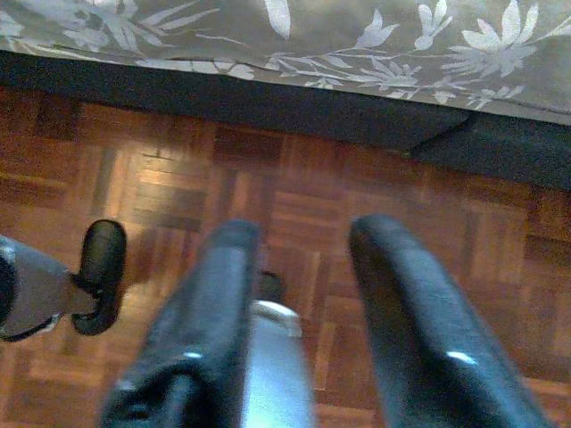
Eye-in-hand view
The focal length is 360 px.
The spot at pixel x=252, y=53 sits 39.6cm from the camera.
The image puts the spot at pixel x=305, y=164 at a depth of 70.9cm.
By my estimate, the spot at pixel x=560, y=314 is 77.7cm from the camera.
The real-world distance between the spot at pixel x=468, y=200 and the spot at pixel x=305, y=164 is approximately 35.6cm.
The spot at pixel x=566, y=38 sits 33.3cm from the camera.
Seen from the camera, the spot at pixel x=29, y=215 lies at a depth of 63.9cm.
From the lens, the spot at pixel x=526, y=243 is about 76.4cm away.
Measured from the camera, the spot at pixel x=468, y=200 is 74.8cm away.
